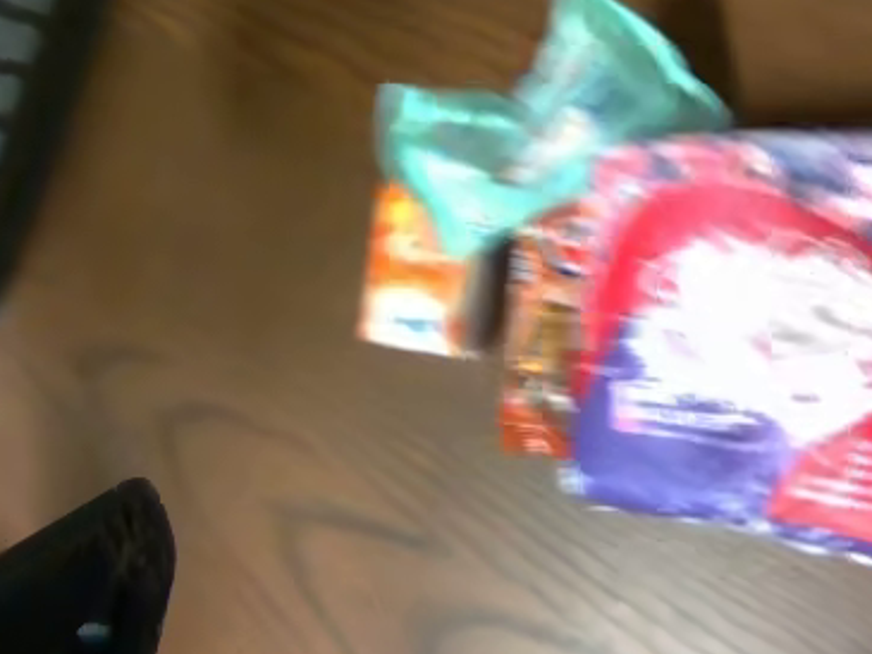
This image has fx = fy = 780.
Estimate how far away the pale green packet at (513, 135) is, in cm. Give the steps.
Real size ≈ 10.8 cm
Opposite edges: (421, 201), (658, 33)
Apparent size = √((658 - 421)² + (201 - 33)²) = 291 px
Distance from the camera = focal length × real size / apparent size = 780 × 10.8 / 291 = 28.9 cm
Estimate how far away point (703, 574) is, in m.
0.283
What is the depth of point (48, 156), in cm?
55.0
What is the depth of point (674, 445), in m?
0.233
